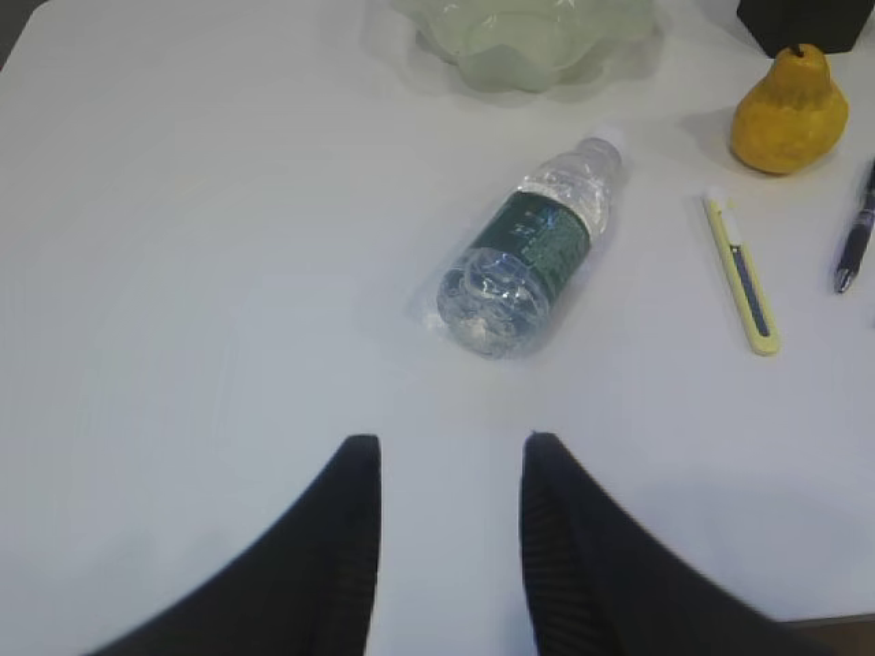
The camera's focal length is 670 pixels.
Input: Could you tell me the side and height adjustment to line the gripper up with the yellow pear?
Output: right by 223 millimetres / up by 28 millimetres
Input: What is the depth gap between the gripper fingertips and the yellow pear, along the approach direction only?
Output: 354 millimetres
Input: gap between jaw tips and the bottle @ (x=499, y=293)?
Output: 240 millimetres
